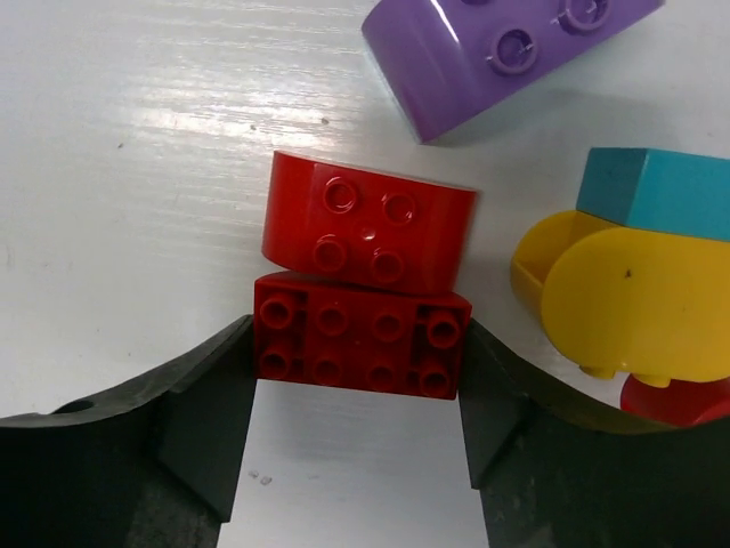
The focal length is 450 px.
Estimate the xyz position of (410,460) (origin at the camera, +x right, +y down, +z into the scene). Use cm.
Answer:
(1.3, 7.0, 16.4)

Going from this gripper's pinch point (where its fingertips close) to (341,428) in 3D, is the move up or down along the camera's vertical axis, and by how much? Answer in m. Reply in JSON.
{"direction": "down", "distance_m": 0.038}

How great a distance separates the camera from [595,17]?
9.0 centimetres

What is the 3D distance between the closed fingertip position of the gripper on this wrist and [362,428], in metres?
0.04

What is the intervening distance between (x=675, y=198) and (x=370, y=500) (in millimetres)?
143

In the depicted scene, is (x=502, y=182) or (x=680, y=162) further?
(x=502, y=182)

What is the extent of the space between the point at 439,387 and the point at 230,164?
0.09 metres

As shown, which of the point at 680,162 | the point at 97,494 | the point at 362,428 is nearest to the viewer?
the point at 97,494

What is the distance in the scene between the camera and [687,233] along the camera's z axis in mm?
108

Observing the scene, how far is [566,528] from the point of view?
0.218 feet

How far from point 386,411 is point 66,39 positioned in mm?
153

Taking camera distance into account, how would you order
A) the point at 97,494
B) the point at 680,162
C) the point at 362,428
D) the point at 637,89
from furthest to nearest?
the point at 362,428 → the point at 637,89 → the point at 680,162 → the point at 97,494

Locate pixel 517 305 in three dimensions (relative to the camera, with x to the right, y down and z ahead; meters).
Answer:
(0.047, 0.011, 0.147)

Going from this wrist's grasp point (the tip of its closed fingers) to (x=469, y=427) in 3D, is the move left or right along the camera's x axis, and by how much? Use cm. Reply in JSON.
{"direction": "right", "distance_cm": 3.2}

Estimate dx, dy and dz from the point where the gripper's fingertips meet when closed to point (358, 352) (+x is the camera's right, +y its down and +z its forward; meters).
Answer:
(0.001, 0.005, -0.018)

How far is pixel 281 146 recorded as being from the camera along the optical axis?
136 mm

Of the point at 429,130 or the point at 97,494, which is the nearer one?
the point at 97,494

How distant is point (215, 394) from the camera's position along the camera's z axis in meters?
0.10

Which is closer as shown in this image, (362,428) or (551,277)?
(551,277)

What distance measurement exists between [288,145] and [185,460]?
0.09 metres

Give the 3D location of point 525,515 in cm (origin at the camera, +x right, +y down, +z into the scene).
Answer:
(2.6, 4.3, 7.8)

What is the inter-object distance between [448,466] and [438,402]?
0.089 feet

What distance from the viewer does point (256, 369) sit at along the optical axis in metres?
0.13

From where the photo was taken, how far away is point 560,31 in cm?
9.1

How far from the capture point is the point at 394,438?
0.16 m

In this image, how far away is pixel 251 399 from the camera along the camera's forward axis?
0.437 feet
